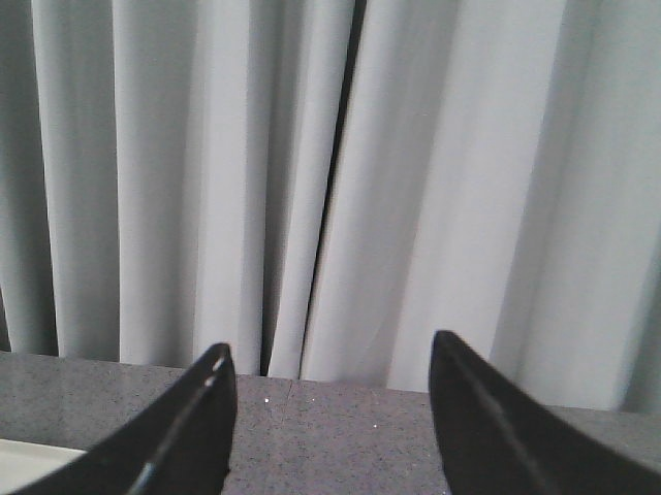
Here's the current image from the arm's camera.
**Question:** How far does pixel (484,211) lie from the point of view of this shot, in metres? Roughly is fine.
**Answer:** Around 0.60m

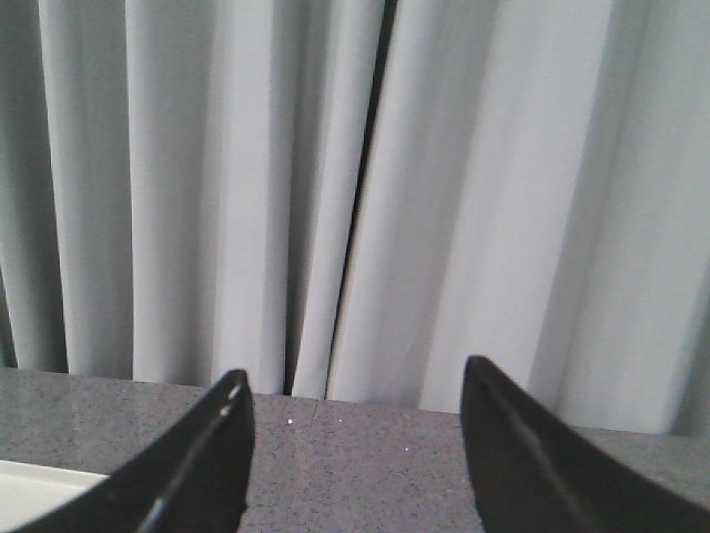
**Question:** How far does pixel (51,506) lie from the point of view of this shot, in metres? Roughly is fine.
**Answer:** Around 0.47m

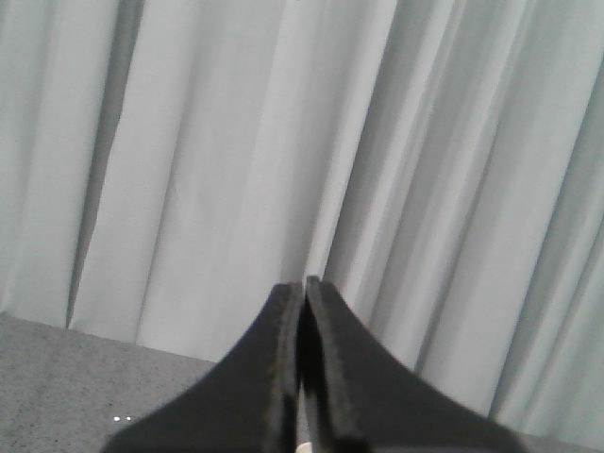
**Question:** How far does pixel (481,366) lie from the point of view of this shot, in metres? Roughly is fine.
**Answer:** Around 0.71m

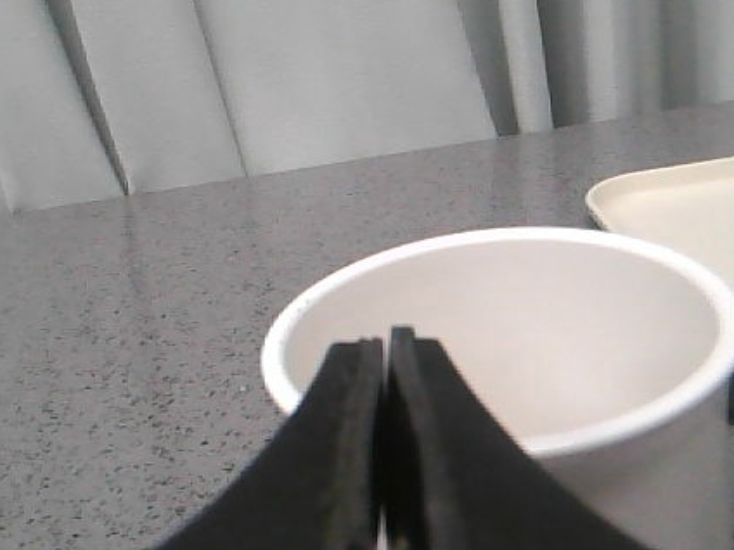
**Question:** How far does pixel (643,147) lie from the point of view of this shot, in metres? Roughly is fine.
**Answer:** Around 0.55m

